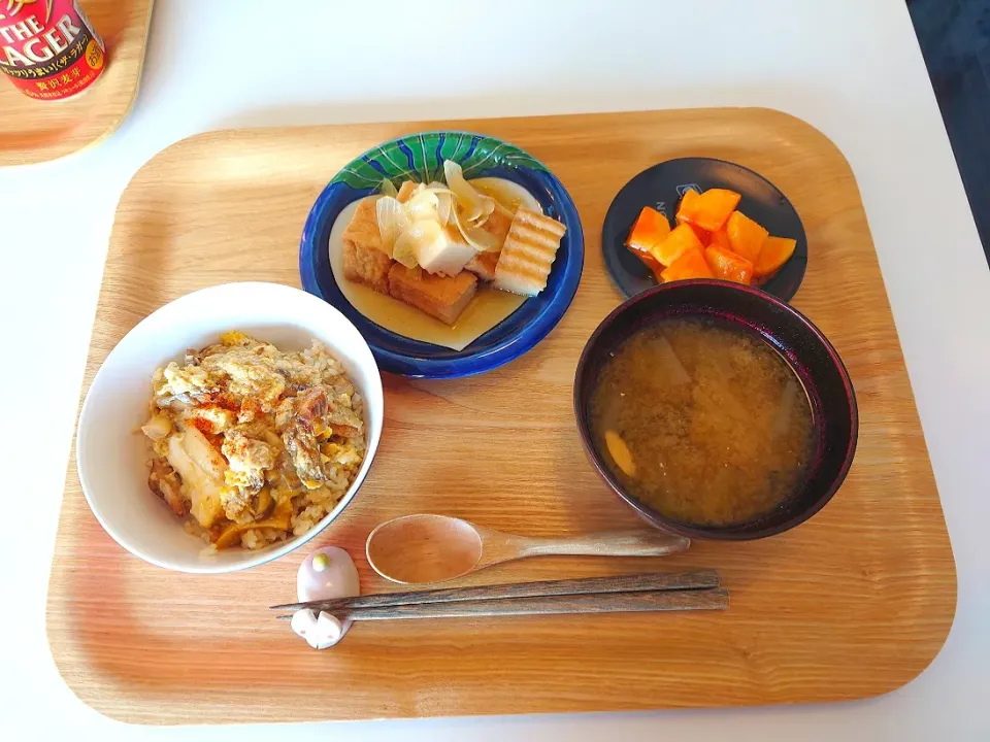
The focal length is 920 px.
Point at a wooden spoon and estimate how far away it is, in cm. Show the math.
Location: (489, 548)
Edges: (368, 551), (690, 542)
Apparent size = sqrt((690 - 368)^2 + (551 - 542)^2) = 322 px
Actual size ≈ 15.7 cm
Depth = focal length * actual size / apparent size = 920 * 15.7 / 322 = 44.9 cm
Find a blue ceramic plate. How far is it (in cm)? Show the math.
Location: (429, 169)
Edges: (326, 188), (565, 309)
Apparent size = sqrt((565 - 326)^2 + (309 - 188)^2) = 268 px
Actual size ≈ 14.8 cm
Depth = focal length * actual size / apparent size = 920 * 14.8 / 268 = 50.8 cm
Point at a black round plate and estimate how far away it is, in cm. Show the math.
Location: (667, 199)
Edges: (605, 215), (799, 217)
Apparent size = sqrt((799 - 605)^2 + (217 - 215)^2) = 194 px
Actual size ≈ 11.0 cm
Depth = focal length * actual size / apparent size = 920 * 11.0 / 194 = 52.2 cm
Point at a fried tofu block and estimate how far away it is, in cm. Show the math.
Location: (365, 249)
Edges: (360, 203), (371, 288)
Apparent size = sqrt((371 - 360)^2 + (288 - 203)^2) = 86 px
Actual size ≈ 4.7 cm
Depth = focal length * actual size / apparent size = 920 * 4.7 / 86 = 50.3 cm
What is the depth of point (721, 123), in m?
0.557
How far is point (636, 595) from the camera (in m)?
0.438
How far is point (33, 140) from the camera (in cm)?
58.0
